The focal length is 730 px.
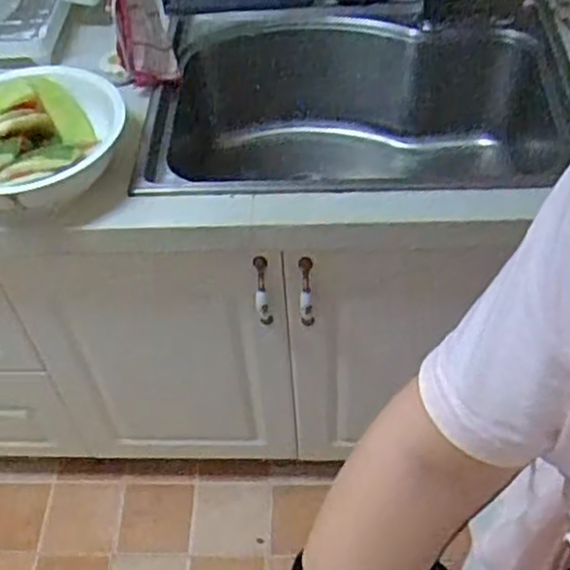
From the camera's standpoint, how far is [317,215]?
863mm

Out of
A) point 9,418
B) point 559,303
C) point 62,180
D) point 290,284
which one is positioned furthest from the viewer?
point 9,418

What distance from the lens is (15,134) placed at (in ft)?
2.955

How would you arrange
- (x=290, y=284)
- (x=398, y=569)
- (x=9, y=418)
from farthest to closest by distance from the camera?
(x=9, y=418) > (x=290, y=284) > (x=398, y=569)

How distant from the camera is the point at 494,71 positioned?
44.42 inches

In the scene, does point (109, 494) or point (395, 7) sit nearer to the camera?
point (395, 7)

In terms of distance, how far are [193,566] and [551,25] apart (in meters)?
1.059

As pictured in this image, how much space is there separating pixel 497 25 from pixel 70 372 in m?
0.835

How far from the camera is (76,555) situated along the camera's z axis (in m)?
1.320

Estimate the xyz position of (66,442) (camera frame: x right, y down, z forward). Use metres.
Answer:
(-0.397, 0.286, 1.306)

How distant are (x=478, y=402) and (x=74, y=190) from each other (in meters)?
0.617

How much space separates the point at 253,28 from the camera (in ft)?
3.667

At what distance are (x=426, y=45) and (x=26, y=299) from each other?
2.261 ft

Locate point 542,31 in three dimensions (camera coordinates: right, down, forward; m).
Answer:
(0.356, -0.349, 1.045)

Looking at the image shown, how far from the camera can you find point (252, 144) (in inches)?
46.75

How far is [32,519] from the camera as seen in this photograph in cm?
135.7

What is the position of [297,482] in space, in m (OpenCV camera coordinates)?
(0.025, 0.385, 1.411)

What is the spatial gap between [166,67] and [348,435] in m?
0.653

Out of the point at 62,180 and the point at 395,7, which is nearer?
the point at 62,180

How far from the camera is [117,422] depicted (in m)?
1.255

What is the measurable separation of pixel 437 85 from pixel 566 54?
190mm

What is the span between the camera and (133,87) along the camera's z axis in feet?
3.399

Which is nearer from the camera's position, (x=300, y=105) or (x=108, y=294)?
(x=108, y=294)
